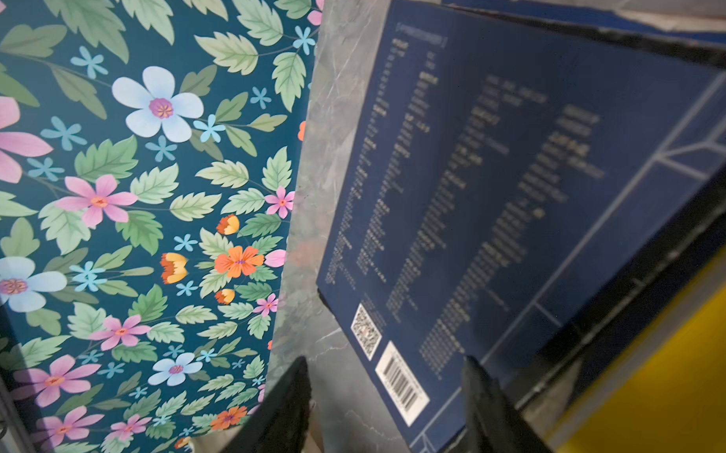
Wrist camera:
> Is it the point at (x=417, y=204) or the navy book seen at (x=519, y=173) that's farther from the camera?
point at (x=417, y=204)
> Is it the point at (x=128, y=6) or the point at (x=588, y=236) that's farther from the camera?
point at (x=128, y=6)
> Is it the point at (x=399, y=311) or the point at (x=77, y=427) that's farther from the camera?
point at (x=77, y=427)
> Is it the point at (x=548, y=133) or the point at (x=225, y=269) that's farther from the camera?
point at (x=225, y=269)
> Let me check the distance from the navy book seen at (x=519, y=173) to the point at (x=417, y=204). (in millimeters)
48
